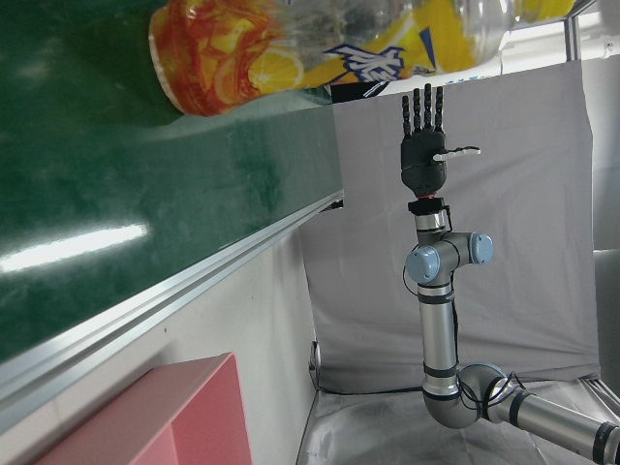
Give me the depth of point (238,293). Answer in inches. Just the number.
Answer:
35.3
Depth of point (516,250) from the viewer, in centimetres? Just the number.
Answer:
141.7
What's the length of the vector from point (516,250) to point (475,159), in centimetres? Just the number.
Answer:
31.9
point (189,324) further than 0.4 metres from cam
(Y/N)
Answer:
Y
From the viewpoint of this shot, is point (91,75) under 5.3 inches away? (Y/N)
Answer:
N
